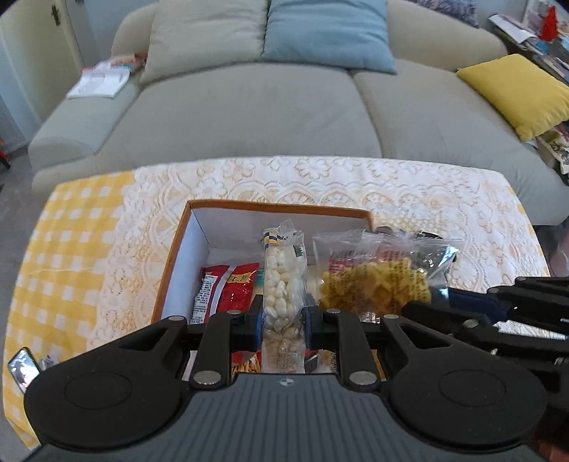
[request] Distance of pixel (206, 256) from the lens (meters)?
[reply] 0.372 meters
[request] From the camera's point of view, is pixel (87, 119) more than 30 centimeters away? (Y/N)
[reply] Y
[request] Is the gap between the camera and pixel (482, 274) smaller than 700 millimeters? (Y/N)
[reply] Y
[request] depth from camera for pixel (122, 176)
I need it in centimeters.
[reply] 48.4 centimeters
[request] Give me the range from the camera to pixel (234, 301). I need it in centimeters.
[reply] 29.7 centimeters
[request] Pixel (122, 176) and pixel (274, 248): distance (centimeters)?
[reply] 50.5 centimeters
